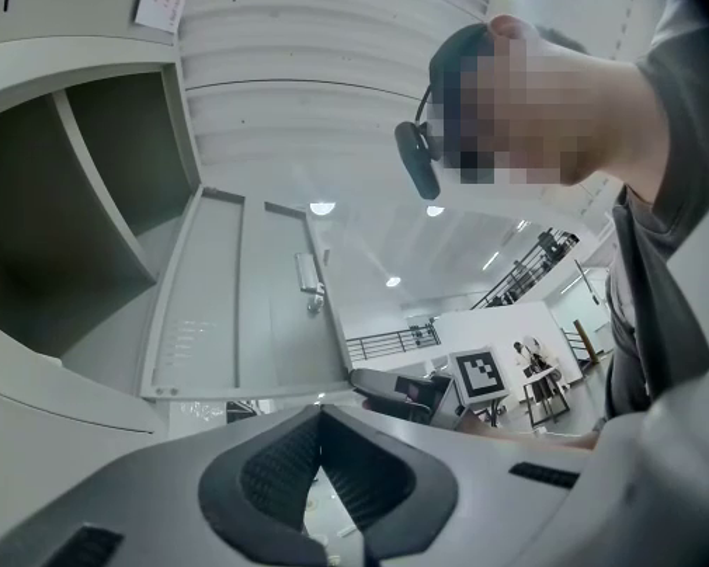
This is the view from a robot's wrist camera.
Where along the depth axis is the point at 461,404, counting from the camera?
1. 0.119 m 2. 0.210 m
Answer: 2
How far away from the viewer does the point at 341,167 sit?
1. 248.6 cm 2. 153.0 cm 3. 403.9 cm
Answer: 2
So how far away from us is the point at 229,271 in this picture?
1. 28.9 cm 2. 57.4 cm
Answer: 1
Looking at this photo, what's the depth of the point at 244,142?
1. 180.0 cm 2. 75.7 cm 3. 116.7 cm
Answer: 3
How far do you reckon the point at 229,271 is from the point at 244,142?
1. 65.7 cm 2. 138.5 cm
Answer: 2
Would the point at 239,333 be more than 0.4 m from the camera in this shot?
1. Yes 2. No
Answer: 2
